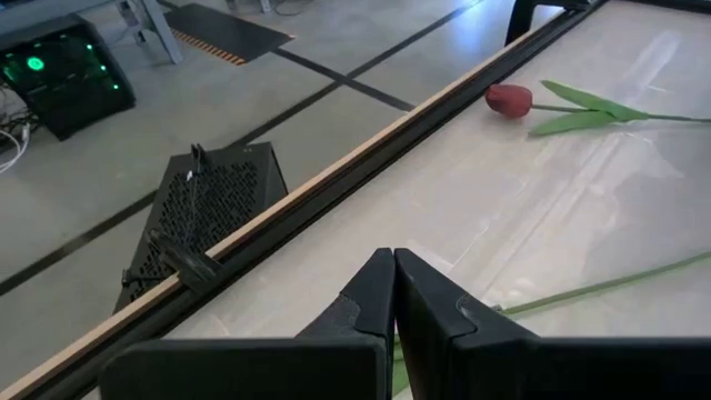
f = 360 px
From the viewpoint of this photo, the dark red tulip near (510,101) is 14.7 inches away.
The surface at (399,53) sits 88.8 inches from the camera.
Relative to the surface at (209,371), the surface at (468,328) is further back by 1.0 inches.
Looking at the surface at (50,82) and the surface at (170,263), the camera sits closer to the surface at (170,263).
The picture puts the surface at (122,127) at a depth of 80.3 inches.
